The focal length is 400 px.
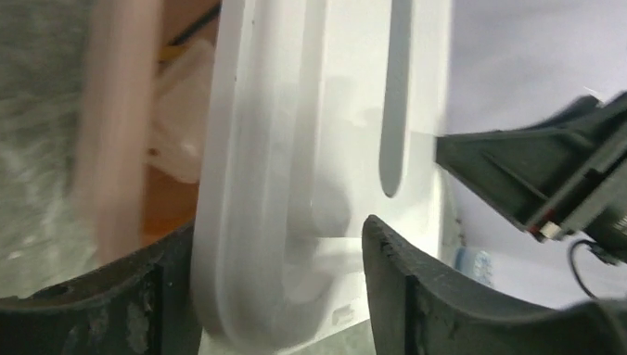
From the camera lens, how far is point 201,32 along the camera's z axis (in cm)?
30.5

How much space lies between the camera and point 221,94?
11.1 centimetres

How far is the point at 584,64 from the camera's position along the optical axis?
1.664 ft

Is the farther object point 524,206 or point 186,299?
point 524,206

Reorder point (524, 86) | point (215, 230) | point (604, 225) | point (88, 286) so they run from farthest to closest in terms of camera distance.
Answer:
point (524, 86) > point (604, 225) > point (215, 230) > point (88, 286)

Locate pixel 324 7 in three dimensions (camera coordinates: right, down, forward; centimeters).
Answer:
(0.4, -5.9, 13.8)

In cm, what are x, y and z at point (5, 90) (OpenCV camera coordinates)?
(-18.0, -5.1, 22.7)

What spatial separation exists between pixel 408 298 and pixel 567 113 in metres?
0.26

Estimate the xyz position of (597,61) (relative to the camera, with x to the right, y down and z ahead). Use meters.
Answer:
(0.354, -0.144, 0.498)

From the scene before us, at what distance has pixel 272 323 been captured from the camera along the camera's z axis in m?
0.12

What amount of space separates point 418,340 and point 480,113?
60.6cm

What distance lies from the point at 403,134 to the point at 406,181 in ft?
0.09

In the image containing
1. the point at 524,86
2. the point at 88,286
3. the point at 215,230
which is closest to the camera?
the point at 88,286

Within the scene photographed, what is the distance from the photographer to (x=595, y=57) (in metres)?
0.50

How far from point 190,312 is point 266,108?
0.06 meters

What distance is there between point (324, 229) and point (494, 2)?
0.53 m

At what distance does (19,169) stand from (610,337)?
0.922 ft

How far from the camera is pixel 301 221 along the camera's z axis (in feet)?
0.44

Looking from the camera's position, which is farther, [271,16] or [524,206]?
[524,206]

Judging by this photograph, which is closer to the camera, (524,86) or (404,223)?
(404,223)

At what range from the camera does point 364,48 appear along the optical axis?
0.17 meters

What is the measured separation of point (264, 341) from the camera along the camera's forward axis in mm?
117

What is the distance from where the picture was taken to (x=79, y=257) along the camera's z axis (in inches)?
9.99
